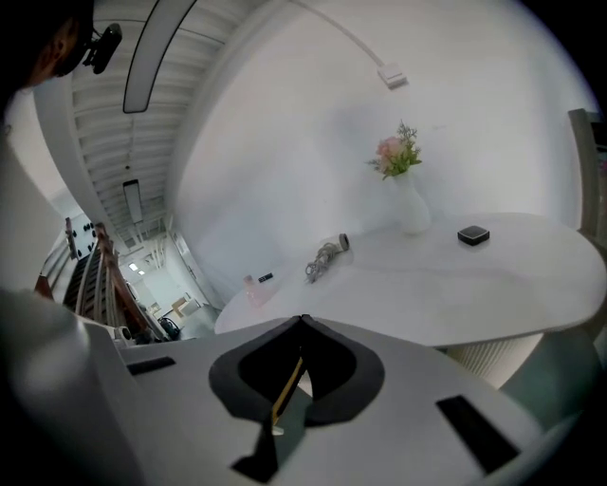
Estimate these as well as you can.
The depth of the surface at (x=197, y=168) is 1.110 m.
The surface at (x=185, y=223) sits 1.776 m from the camera.
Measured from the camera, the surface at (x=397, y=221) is 0.546 m away.
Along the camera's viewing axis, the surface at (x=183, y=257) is 2.613 m out.
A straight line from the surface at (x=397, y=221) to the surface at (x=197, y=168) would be 1.661 m long.
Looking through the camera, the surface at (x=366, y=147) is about 0.491 m away.
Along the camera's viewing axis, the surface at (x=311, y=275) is 0.470 m out.
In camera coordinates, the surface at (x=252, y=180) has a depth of 0.845 m.
